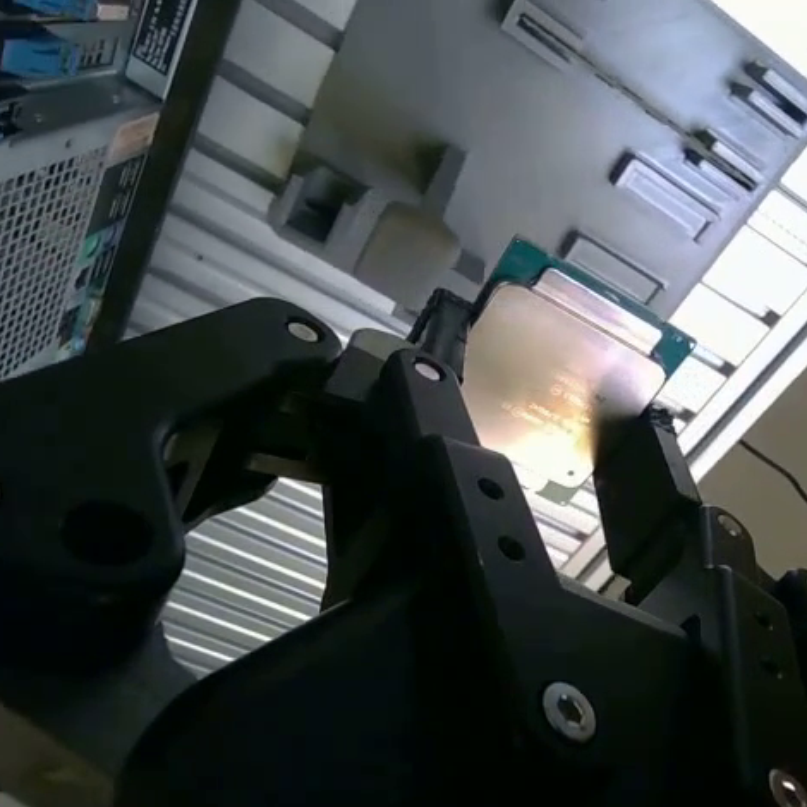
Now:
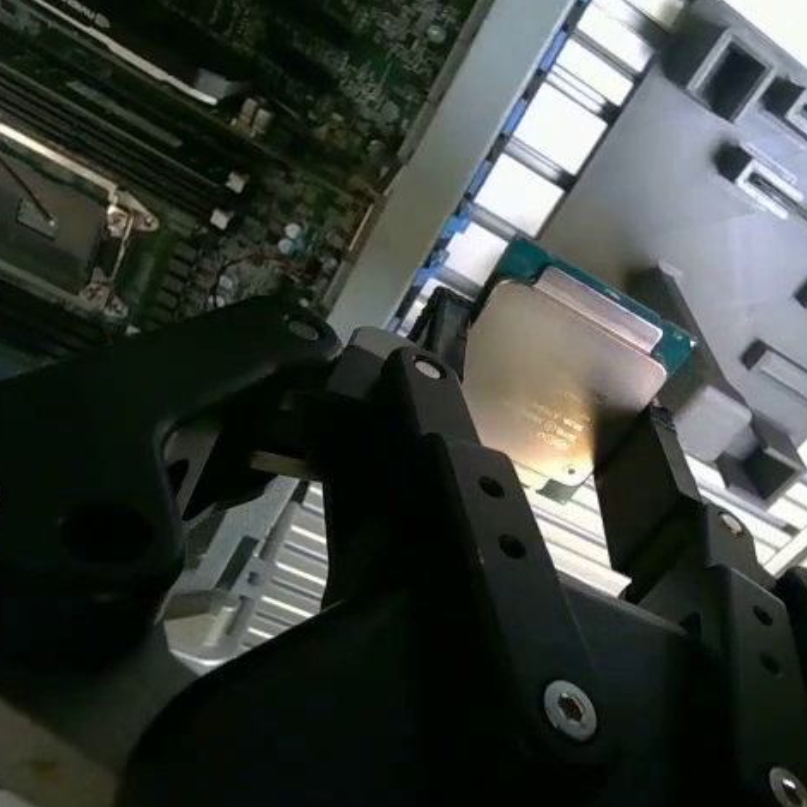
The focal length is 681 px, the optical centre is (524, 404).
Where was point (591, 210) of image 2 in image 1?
[364, 73]
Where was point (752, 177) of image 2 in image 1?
[522, 20]
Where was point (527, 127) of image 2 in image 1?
out of view
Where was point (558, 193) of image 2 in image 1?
[328, 55]
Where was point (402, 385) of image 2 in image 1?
on the gripper
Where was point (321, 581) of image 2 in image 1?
hidden
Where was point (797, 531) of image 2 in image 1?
hidden
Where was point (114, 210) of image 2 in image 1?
out of view
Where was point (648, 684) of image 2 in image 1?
on the gripper
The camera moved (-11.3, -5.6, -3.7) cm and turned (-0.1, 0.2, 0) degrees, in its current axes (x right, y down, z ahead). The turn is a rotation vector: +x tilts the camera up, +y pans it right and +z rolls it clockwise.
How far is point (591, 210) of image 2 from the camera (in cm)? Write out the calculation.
Same point in image 1: (364, 73)
Lens distortion: small
Corrected for the turn = (364, 73) rotated by (0.1, -0.2, 0) degrees = (361, 71)
Disparity in x = 361 − 591 = -230 px
Pixels from centre = 361 − 524 = -163 px
Depth = (focal length × move right − pixels from centre × move ahead) / disparity = (681 × (-11.3) − (-163) × (-3.7)) / (-230) = (-7695.3 − 603.1) / (-230) = -8298.4 / (-230) = 36.1 cm
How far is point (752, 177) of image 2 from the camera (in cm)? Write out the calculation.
Same point in image 1: (522, 20)
Lens distortion: small
Corrected for the turn = (522, 20) rotated by (0.1, -0.2, 0) degrees = (520, 18)
Disparity in x = 520 − 752 = -232 px
Pixels from centre = 520 − 524 = -4 px
Depth = (focal length × move right − pixels from centre × move ahead) / disparity = (681 × (-11.3) − (-4) × (-3.7)) / (-232) = (-7695.3 − 14.8) / (-232) = -7710.1 / (-232) = 33.2 cm
